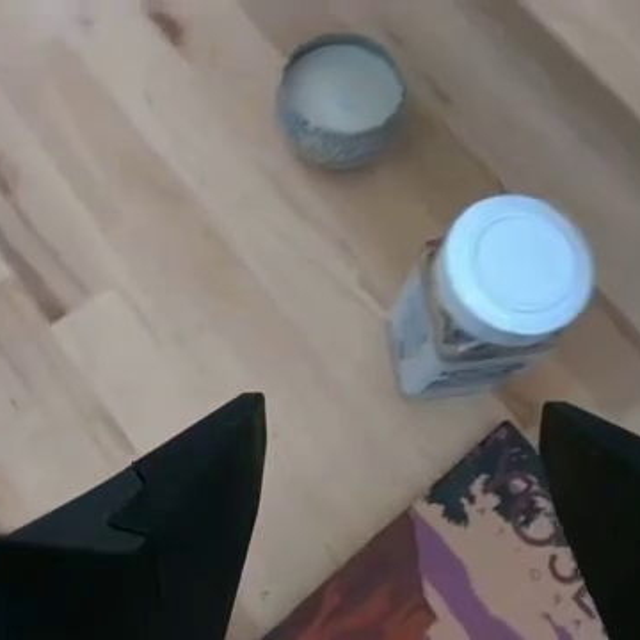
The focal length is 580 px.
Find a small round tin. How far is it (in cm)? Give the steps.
Position in the image: (340, 98)
Edges: (276, 102), (406, 102)
Size in the image = 406 - 276 = 130 px
Real size ≈ 6.1 cm
Distance from the camera = focal length · real size / size in the image = 580 · 6.1 / 130 = 27.2 cm
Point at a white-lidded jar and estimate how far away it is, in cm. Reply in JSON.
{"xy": [493, 294], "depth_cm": 16.3}
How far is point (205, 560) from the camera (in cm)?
7.3
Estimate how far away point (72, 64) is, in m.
0.299
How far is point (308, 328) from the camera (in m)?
0.266
